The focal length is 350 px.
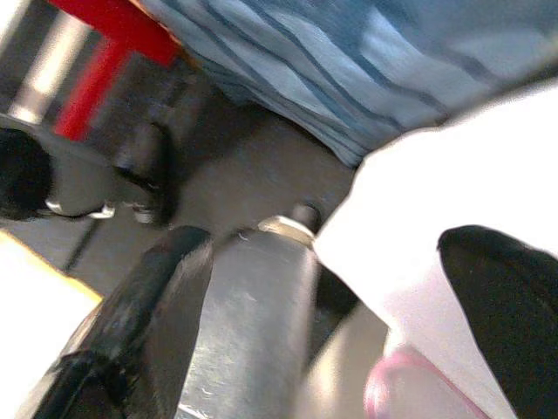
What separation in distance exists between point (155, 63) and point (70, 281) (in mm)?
474

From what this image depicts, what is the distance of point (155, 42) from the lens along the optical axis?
23.01 inches

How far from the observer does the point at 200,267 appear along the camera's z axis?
0.085 m

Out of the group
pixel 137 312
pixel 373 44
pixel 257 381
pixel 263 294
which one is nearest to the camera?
pixel 137 312

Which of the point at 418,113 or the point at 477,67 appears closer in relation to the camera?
the point at 477,67

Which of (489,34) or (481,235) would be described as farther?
(489,34)

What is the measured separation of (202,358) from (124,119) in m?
0.637

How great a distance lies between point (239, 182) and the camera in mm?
641

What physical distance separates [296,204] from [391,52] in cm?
44.0

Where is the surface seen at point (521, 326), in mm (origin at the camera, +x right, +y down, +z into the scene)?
(49, 24, 70)

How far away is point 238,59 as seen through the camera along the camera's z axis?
31.7cm

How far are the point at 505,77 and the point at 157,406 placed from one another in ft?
0.812

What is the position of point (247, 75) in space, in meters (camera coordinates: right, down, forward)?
(-0.030, -0.125, 0.339)

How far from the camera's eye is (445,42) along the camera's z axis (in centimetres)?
18.4

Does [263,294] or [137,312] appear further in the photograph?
[263,294]

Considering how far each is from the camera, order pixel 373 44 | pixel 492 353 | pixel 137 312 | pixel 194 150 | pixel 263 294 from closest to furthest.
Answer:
pixel 137 312, pixel 492 353, pixel 263 294, pixel 373 44, pixel 194 150

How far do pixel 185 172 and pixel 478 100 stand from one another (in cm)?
51.1

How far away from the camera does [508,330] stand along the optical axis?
7.5 cm

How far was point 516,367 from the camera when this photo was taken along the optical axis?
2.89 inches

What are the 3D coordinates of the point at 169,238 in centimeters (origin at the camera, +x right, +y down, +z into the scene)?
(-2.6, 0.8, 8.4)

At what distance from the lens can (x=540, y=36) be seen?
0.568ft

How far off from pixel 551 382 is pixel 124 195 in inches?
21.35

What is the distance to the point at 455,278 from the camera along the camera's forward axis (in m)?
0.096
